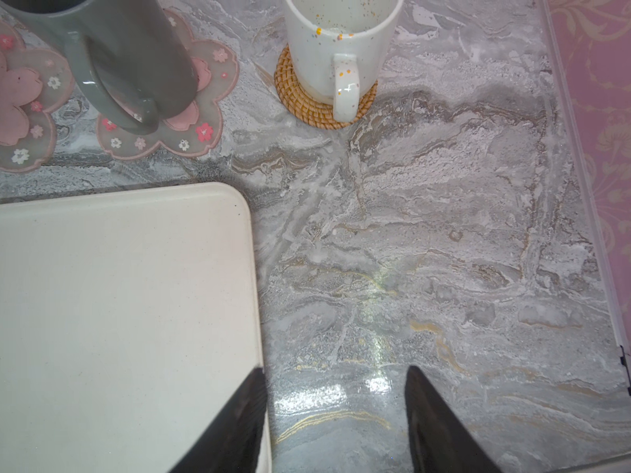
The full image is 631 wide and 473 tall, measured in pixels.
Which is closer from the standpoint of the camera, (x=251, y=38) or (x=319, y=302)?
(x=319, y=302)

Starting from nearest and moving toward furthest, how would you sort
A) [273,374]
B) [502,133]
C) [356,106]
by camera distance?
[356,106] < [273,374] < [502,133]

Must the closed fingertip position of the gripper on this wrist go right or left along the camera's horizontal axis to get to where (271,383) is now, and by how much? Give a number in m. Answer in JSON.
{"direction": "left", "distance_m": 0.045}

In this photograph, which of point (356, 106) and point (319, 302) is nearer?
point (356, 106)

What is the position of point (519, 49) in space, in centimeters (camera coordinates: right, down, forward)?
(23.3, -20.0, 28.3)

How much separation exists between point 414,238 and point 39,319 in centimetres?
35.3

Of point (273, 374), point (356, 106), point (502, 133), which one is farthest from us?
point (502, 133)

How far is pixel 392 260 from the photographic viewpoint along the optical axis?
26.2cm

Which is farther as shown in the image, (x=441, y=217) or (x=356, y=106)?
(x=441, y=217)

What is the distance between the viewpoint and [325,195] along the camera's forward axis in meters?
0.269

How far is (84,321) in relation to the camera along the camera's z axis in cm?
25.7

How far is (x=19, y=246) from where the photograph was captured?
0.264m

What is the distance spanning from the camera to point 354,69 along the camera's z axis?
0.183 m

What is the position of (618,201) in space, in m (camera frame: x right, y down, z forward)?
(0.357, -0.039, 0.287)

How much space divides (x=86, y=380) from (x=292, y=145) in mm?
274

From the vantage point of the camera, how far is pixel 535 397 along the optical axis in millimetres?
247

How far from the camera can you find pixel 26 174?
0.273 meters

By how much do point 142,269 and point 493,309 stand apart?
13.40 inches

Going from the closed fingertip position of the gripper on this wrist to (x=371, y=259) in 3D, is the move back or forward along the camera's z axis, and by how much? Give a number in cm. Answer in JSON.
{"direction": "forward", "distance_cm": 16.7}

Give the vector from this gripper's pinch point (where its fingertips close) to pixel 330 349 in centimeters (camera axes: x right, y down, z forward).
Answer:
(0.9, 5.1, 16.0)

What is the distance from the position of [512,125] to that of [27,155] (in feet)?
1.612

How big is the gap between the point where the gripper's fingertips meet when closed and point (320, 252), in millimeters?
172

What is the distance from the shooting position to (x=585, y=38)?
299 mm

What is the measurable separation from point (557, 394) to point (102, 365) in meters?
0.427

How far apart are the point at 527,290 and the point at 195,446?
0.310 metres

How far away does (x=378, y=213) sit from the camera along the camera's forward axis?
26.7 centimetres

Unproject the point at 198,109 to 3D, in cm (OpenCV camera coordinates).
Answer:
(-11.7, -12.1, 27.7)
